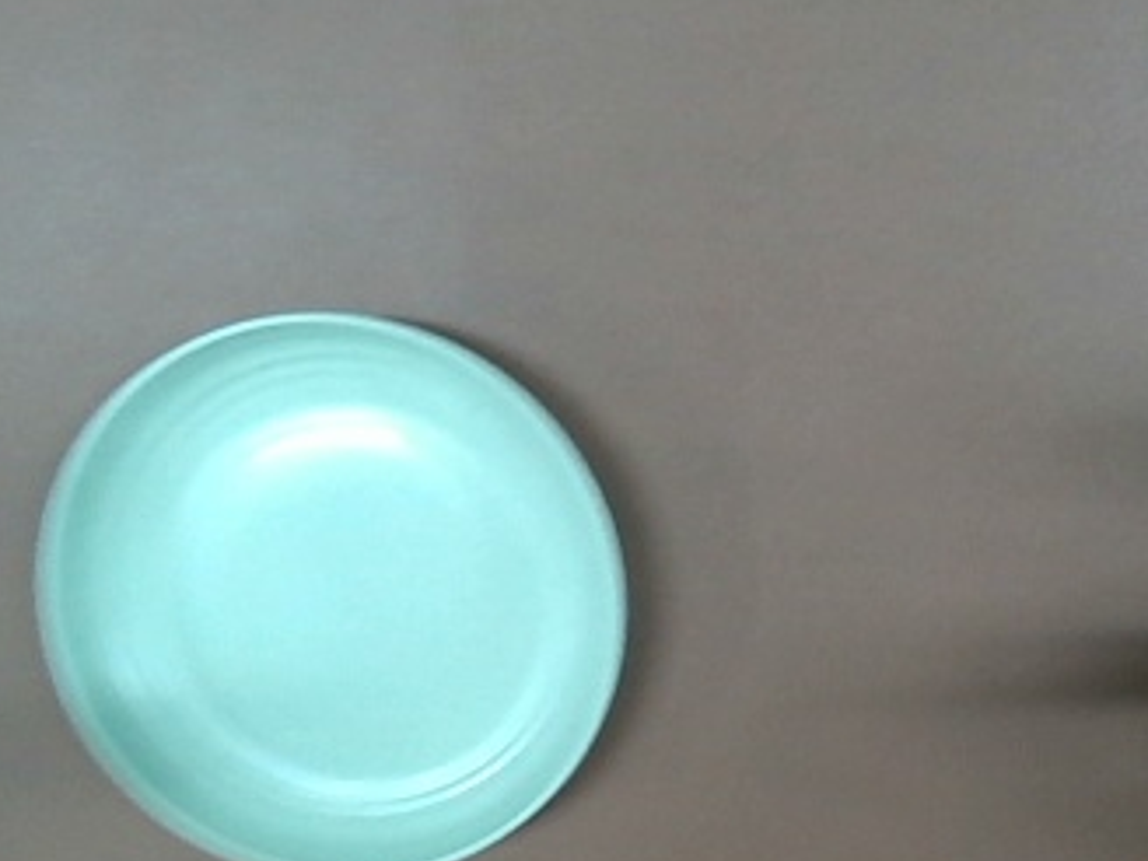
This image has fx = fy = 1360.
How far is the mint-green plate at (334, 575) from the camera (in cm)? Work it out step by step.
True size ≈ 19.9 cm
Edges: (40, 598), (624, 598)
Size in pixels = 624 − 40 = 584 px
Distance = focal length × true size / size in pixels = 1360 × 19.9 / 584 = 46.3 cm
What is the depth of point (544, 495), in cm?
46.7
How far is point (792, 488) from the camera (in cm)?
47.8
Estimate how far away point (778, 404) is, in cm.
47.1
